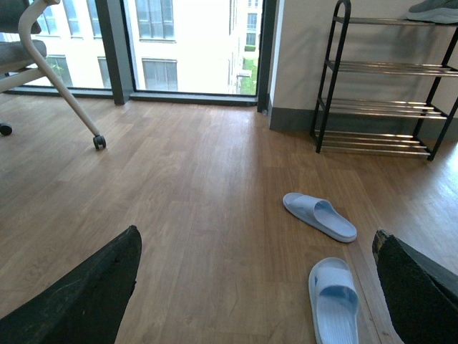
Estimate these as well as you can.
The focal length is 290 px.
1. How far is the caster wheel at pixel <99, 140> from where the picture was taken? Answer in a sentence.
The camera is 1.194 m from the caster wheel at pixel <99, 140>.
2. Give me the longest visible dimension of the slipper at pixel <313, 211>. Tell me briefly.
Looks like 0.230 m.
